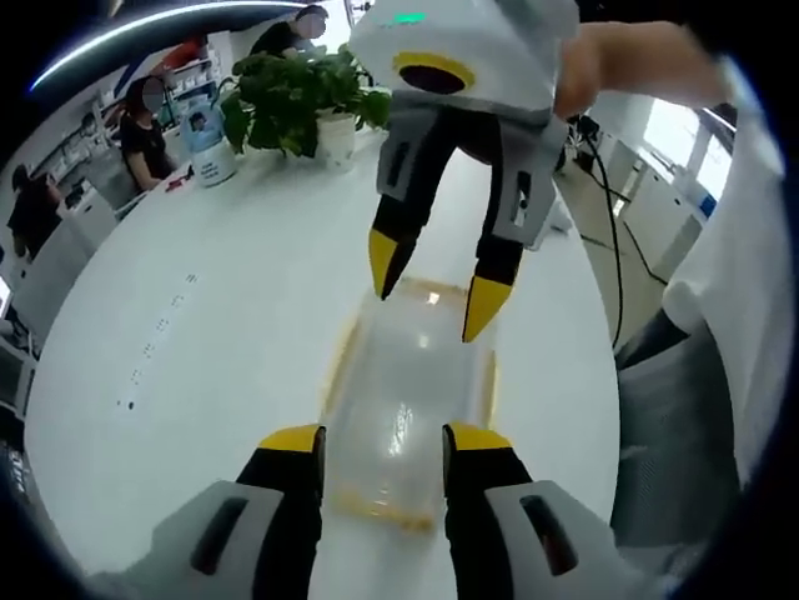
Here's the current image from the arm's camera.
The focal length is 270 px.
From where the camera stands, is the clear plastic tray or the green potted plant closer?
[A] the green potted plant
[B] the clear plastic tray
[B] the clear plastic tray
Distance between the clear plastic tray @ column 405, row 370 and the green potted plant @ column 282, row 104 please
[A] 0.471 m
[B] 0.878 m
[A] 0.471 m
